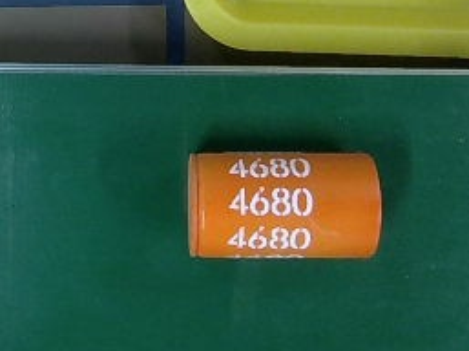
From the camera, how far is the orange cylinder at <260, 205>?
Approx. 36.9 centimetres
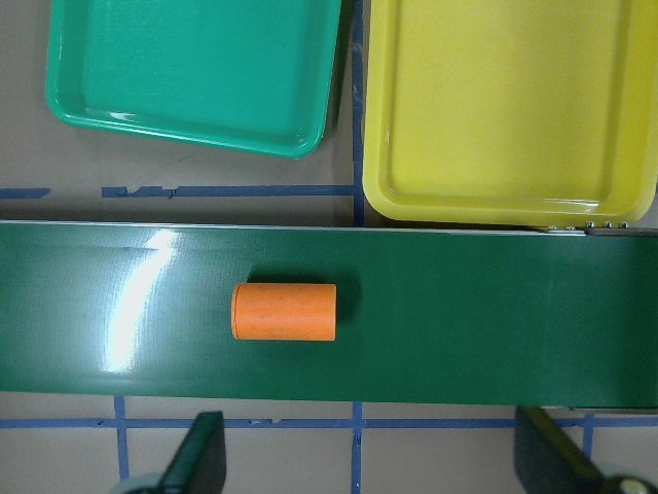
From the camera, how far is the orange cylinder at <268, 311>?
Approx. 36.9 centimetres
